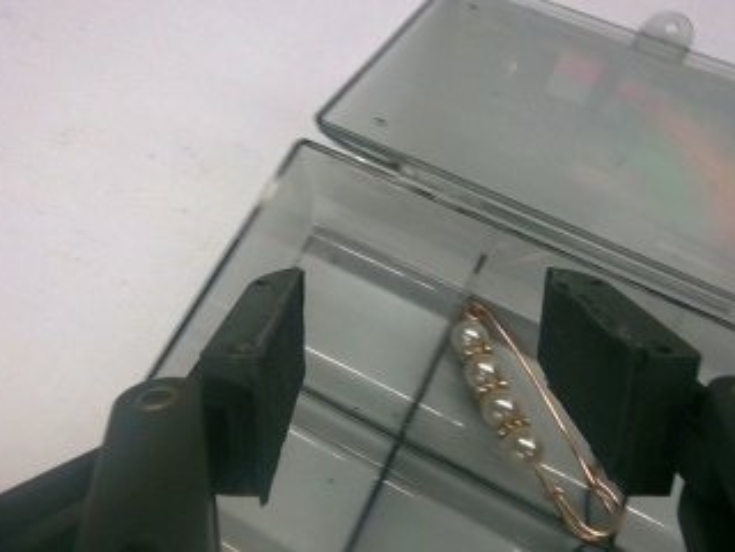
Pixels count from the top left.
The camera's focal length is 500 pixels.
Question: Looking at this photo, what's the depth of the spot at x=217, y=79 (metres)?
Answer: Close to 0.209m.

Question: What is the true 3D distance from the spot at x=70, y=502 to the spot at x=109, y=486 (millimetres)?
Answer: 13mm

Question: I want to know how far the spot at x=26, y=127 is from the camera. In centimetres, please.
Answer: It's roughly 20.5cm from the lens.

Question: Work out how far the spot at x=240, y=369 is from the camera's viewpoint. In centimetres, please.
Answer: Estimated at 6.9cm.

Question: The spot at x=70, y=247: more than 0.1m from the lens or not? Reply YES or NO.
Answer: YES

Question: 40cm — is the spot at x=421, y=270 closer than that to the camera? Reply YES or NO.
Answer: YES

